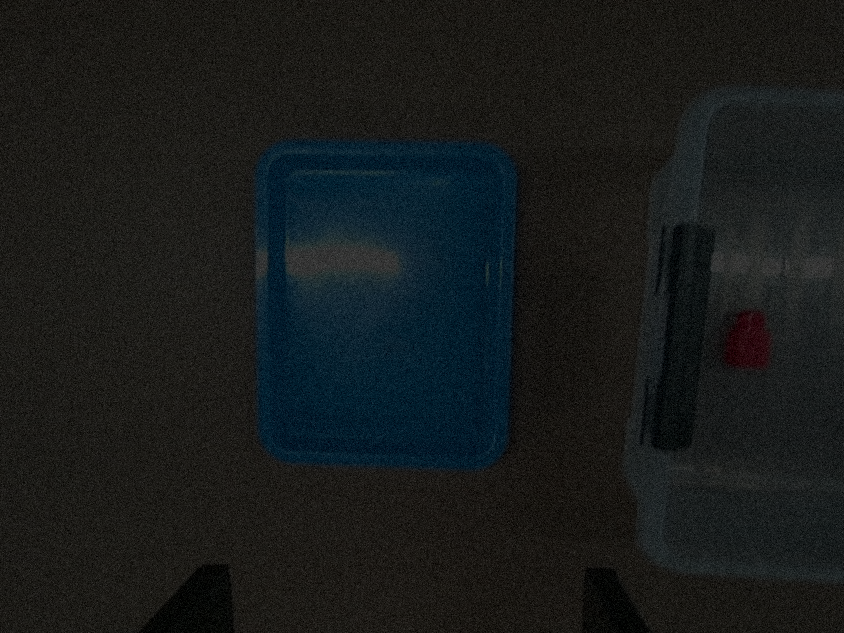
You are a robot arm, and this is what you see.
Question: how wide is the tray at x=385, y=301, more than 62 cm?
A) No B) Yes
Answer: A

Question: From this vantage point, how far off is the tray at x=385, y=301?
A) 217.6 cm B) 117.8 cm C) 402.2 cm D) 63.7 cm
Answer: D

